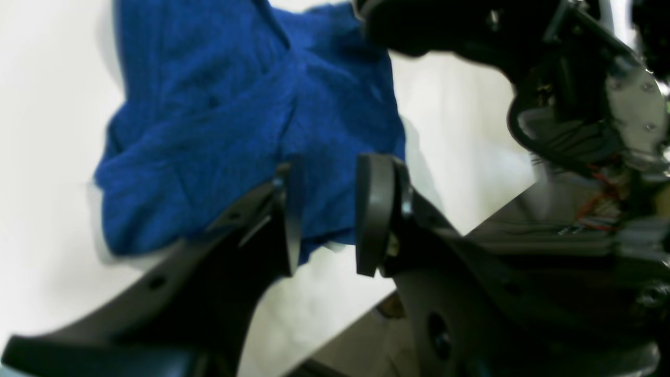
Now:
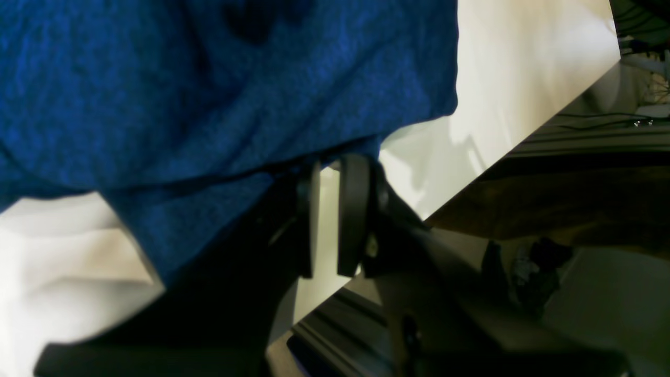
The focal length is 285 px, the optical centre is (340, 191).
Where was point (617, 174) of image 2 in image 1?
[556, 275]
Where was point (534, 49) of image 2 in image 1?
[468, 178]
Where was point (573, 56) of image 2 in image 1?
[499, 183]
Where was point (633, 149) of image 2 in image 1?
[565, 254]
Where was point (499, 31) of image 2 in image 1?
[441, 166]
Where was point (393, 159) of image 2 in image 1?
hidden
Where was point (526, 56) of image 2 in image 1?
[462, 183]
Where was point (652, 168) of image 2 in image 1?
[583, 271]
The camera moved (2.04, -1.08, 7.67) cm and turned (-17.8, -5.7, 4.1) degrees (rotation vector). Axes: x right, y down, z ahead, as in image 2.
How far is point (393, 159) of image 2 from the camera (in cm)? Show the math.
Match in image 1: hidden, so can't triangulate
Estimated depth ≈ 17.9 cm
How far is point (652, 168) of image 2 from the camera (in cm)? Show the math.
Match in image 1: (583, 271)
Lens distortion: too large to triangulate
Estimated depth ≈ 63.9 cm
